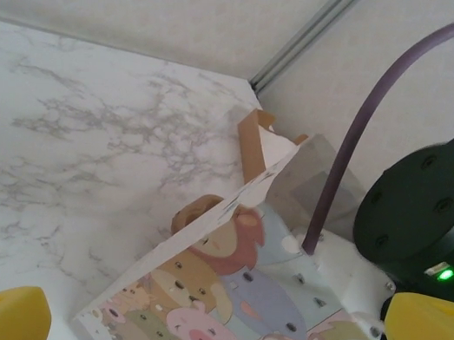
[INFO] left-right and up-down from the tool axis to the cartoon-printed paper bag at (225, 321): right by 4 mm, down by 94 mm
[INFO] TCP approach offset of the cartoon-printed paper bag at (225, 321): 78 mm
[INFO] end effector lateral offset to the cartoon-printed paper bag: right by 4 mm
